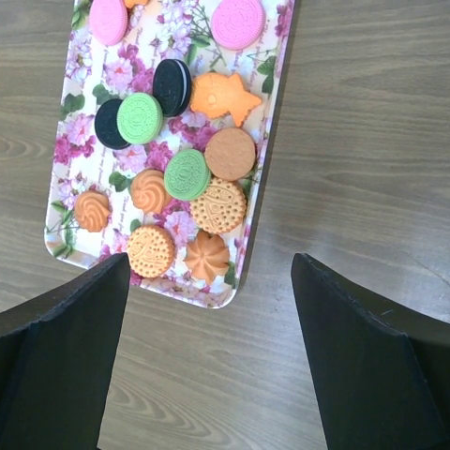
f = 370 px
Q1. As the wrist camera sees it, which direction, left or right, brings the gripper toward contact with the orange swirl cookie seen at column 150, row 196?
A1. left

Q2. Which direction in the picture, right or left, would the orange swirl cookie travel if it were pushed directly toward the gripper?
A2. right

